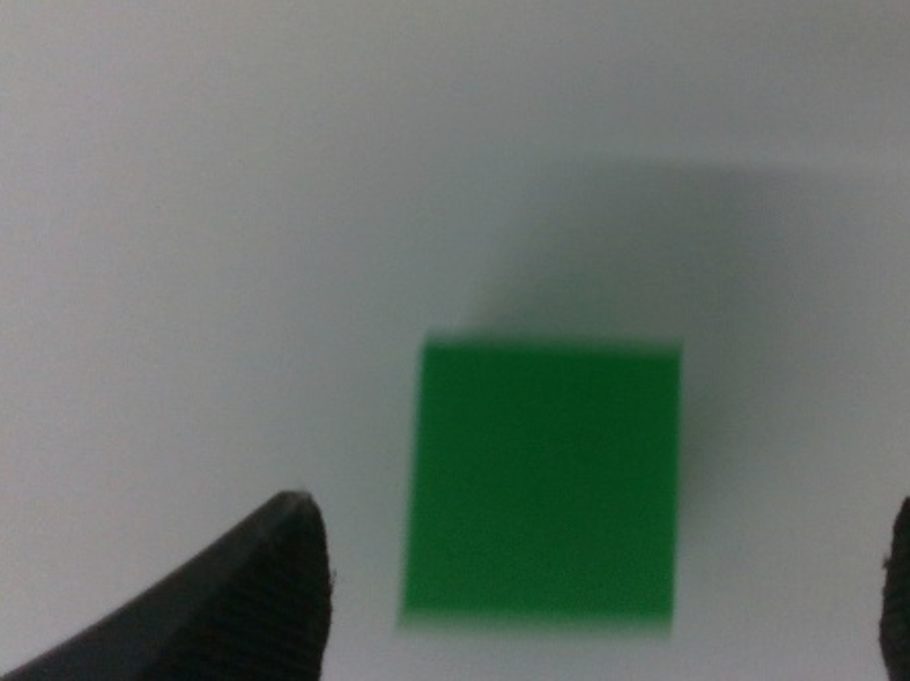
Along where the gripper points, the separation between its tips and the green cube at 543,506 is 4 centimeters.
